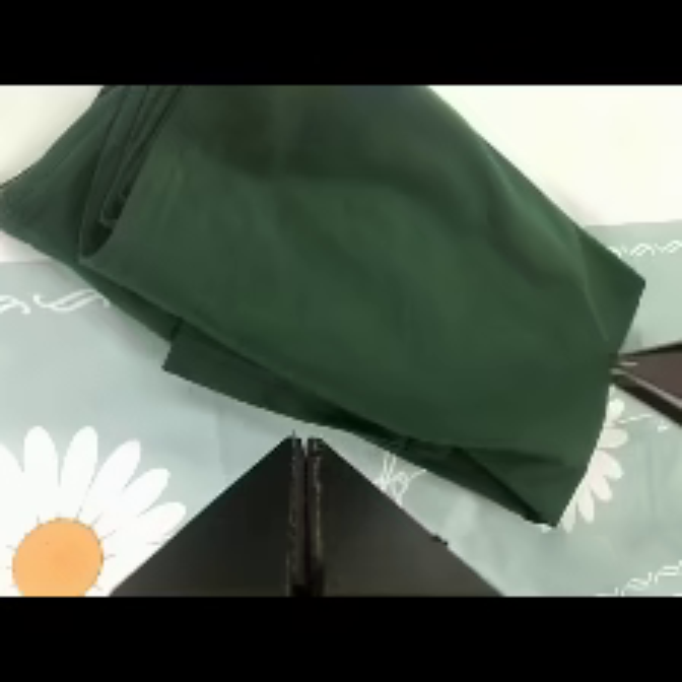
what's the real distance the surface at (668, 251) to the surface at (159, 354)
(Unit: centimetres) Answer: 37.6 centimetres.
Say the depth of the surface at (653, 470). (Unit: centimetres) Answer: 50.9 centimetres.
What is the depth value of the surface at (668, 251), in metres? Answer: 0.520 metres.
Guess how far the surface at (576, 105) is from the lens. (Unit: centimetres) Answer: 47.3 centimetres.
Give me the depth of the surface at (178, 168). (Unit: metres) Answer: 0.327 metres.
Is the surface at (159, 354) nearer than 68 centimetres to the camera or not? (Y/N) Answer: Y.
